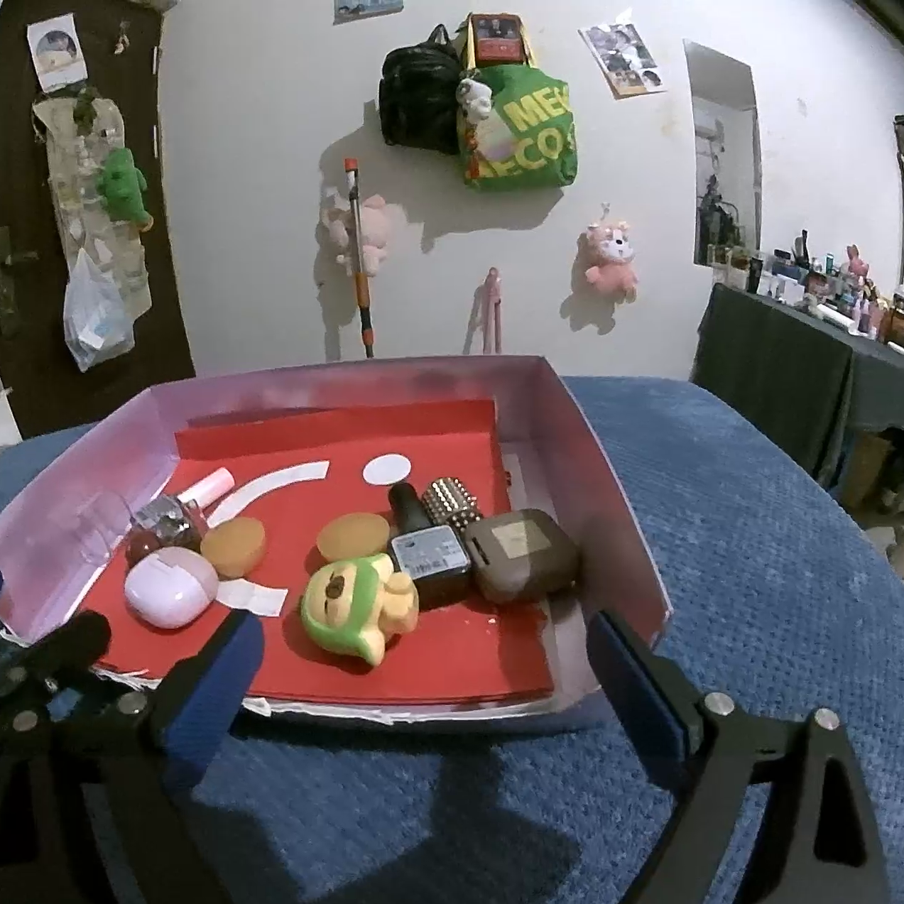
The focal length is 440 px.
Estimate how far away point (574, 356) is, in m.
1.327
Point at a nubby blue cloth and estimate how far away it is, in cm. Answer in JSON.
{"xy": [388, 806], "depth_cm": 12.2}
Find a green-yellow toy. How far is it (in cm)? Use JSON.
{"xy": [357, 601], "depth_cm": 15.9}
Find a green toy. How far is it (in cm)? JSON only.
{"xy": [121, 184], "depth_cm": 70.9}
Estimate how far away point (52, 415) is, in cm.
72.8
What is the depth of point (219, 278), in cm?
121.4
